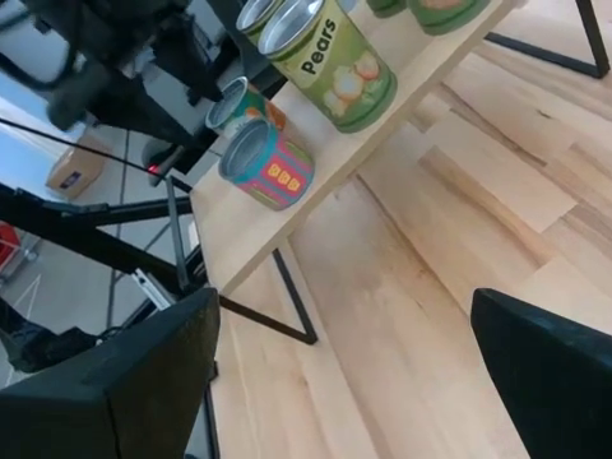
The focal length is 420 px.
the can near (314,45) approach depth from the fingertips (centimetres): 23
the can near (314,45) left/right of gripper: left
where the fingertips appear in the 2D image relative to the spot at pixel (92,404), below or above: above
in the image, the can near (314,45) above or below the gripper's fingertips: above
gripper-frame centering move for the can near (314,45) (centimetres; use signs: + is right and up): (-1, 8)
